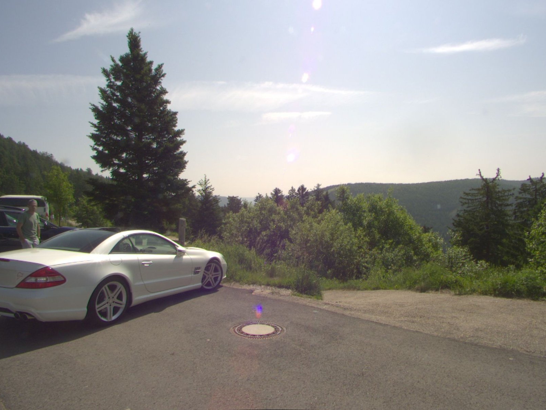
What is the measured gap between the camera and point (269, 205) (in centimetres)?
2450

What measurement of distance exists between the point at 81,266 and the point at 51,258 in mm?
349

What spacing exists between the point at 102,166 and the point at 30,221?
12.4m

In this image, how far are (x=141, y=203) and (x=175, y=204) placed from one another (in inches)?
84.9

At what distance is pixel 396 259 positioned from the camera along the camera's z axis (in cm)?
1424

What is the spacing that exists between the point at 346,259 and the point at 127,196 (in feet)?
40.1

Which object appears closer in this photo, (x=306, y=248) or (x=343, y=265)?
(x=343, y=265)

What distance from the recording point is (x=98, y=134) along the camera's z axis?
19.3 meters

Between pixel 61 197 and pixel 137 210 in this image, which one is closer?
pixel 137 210

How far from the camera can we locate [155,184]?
60.5 ft

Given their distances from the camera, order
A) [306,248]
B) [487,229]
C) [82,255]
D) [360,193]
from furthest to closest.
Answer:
[487,229] → [360,193] → [306,248] → [82,255]

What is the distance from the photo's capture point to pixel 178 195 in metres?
20.2

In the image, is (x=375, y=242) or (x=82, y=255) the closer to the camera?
(x=82, y=255)

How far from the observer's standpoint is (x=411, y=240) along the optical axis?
17.2m

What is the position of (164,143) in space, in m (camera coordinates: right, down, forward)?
(-6.14, -3.33, 19.06)

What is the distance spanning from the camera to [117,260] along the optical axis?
486 centimetres

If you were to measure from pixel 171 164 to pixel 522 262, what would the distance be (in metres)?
29.4

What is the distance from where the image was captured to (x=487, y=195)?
5235 centimetres

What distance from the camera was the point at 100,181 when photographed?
20.1 metres

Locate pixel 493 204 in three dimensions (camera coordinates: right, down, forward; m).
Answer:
(35.31, -0.02, 53.73)

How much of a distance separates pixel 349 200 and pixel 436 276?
9424 millimetres

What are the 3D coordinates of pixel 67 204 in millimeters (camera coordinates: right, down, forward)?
(-14133, -57, 22943)

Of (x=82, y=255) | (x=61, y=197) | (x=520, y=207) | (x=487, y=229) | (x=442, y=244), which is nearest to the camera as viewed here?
(x=82, y=255)
